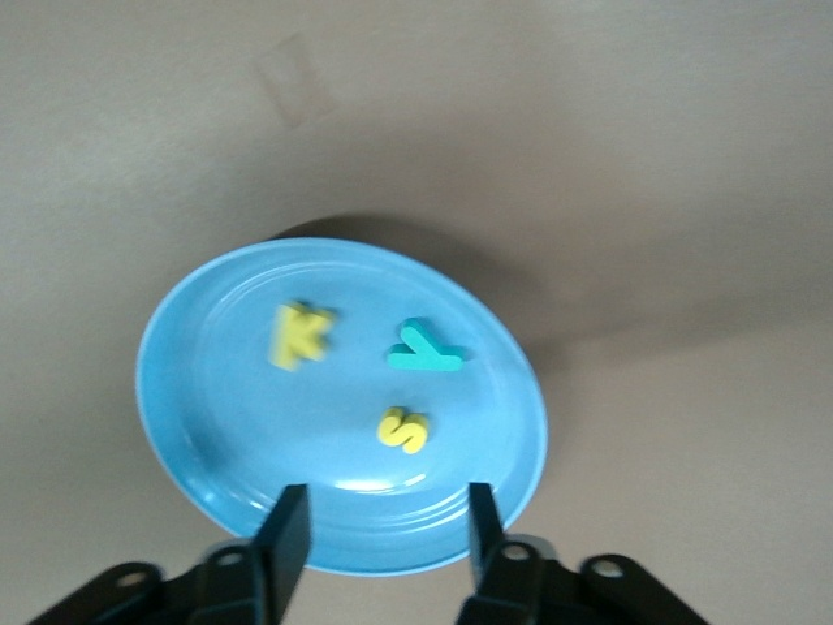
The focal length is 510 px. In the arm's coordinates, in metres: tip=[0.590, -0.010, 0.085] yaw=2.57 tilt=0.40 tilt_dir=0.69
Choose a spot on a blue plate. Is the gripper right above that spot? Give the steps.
Blue plate: pixel (241, 426)
Going straight down, the gripper lands at: (420, 368)
Offset right in the image ≈ -0.097 m
Offset up in the image ≈ -0.040 m
Image right, in the arm's axes = (cos(yaw), sin(yaw)) = (cos(2.57), sin(2.57)) = (-0.841, 0.541)
Image up, in the arm's axes = (-sin(yaw), cos(yaw)) = (-0.541, -0.841)
Move = offset right * image right + offset up * image up = -0.097 * (-0.841, 0.541) + (-0.040) * (-0.541, -0.841) = (0.103, -0.019) m
Goal = tip + move = (0.590, -0.010) + (0.103, -0.019) = (0.693, -0.029) m
Distance to move = sqrt(0.103^2 + (-0.019)^2) = 0.105 m
Lined up (within 0.02 m)? 0.105 >= 0.02, so no
